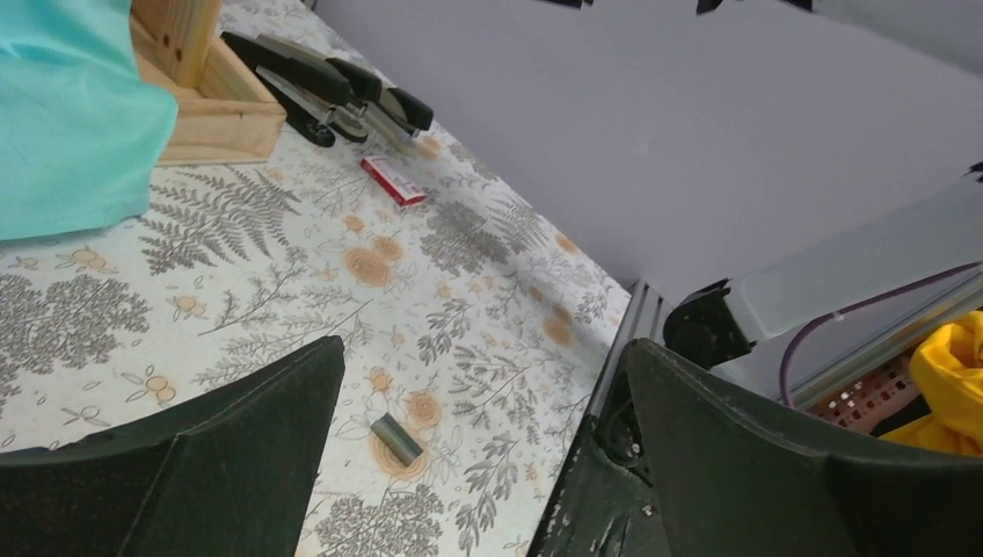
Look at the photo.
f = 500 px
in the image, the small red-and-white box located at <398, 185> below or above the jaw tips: above
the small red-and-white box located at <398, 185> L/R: left
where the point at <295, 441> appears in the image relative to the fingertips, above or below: below
